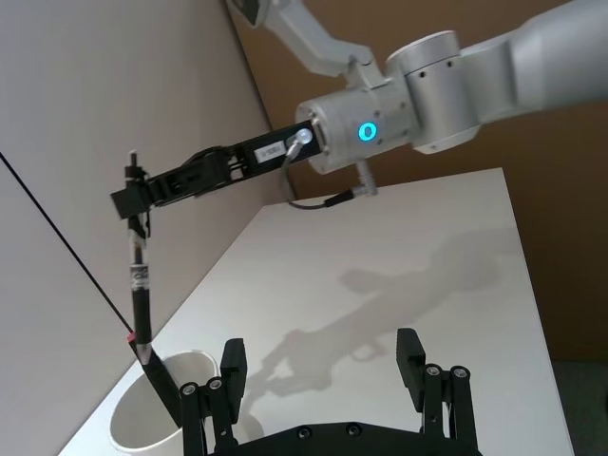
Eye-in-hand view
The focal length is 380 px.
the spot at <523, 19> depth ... 608 mm
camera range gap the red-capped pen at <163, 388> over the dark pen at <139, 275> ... 48 mm
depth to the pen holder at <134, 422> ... 302 mm
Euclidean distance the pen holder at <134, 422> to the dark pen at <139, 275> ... 135 mm
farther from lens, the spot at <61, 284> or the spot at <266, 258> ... the spot at <266, 258>
